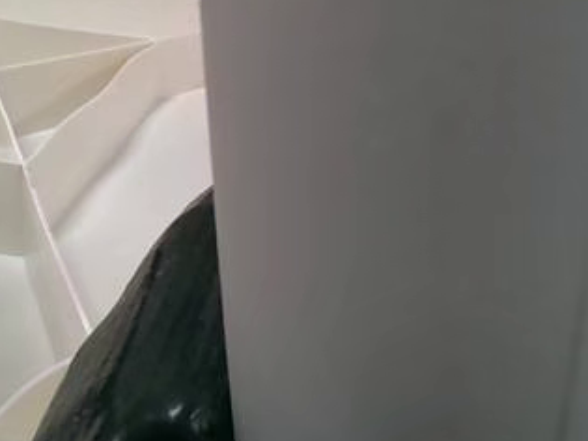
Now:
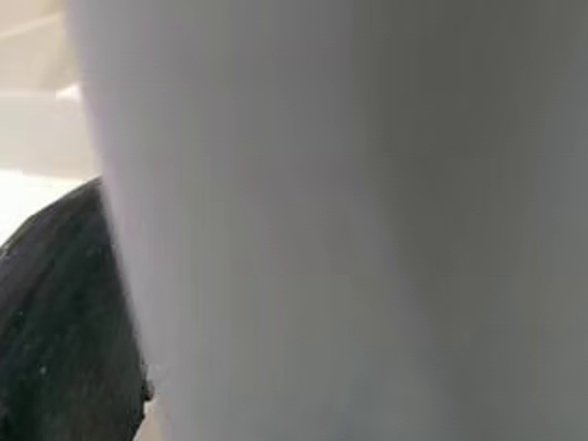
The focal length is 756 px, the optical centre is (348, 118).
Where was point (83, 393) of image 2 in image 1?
on the gripper
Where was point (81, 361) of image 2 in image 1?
on the gripper
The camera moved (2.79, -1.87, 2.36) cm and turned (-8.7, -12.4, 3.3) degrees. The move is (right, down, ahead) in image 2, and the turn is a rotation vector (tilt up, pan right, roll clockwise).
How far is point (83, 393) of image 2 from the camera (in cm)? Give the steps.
Match in image 1: it moves with the camera, so can't triangulate
Depth by eye ≈ 6.5 cm
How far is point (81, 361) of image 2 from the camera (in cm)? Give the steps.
Match in image 1: it moves with the camera, so can't triangulate
Depth by eye ≈ 6.4 cm
